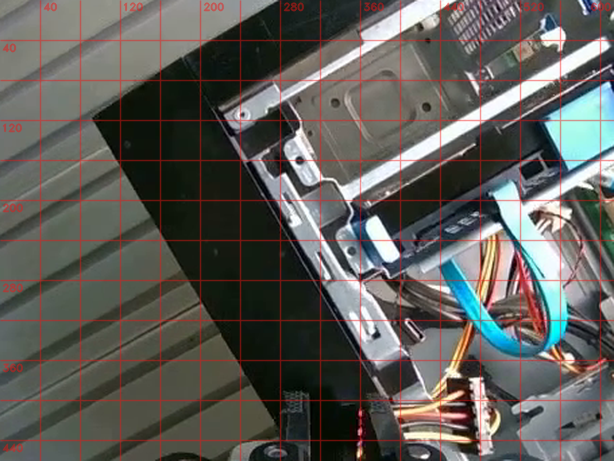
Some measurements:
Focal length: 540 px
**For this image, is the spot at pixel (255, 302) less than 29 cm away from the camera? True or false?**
true

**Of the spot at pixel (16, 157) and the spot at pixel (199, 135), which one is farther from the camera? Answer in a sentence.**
It would be the spot at pixel (16, 157).

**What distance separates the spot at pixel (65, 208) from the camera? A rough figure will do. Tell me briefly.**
About 35 cm from the camera.

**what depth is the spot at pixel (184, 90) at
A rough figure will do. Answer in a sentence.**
That's 17 cm.

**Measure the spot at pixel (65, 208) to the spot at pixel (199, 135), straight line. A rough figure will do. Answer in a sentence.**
The distance is about 22 cm.

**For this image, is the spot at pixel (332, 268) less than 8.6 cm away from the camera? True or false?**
false

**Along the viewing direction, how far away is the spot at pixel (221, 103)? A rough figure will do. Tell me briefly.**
Around 17 cm.

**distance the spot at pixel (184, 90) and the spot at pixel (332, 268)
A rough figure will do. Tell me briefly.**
Just about 7 cm.

